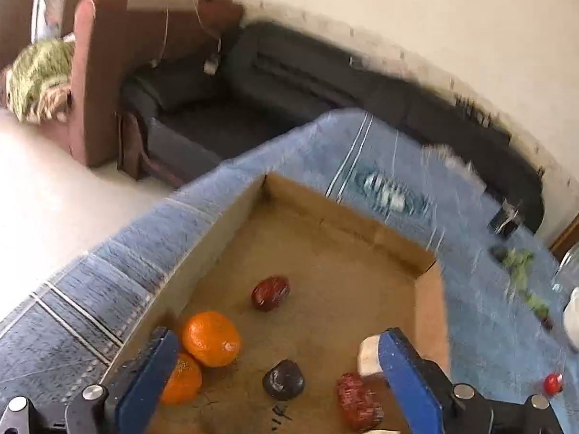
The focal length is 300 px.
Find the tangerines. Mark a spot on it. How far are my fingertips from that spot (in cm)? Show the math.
Where the fingertips would meet: at (278, 327), depth ≈ 13.1 cm
Tangerines: at (211, 345), depth ≈ 16.0 cm
Forward = object depth - fingertip depth = 16.0 - 13.1 = 2.9 cm
Right of the fingertips ≈ -3.8 cm
Down from the fingertips ≈ 2.0 cm
Distance = √(forward² + right² + down²) = √(2.9² + (-3.8)² + 2.0²) = 5.2 cm
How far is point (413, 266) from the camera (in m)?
0.291
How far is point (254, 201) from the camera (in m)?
0.281
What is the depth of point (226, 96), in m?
1.349
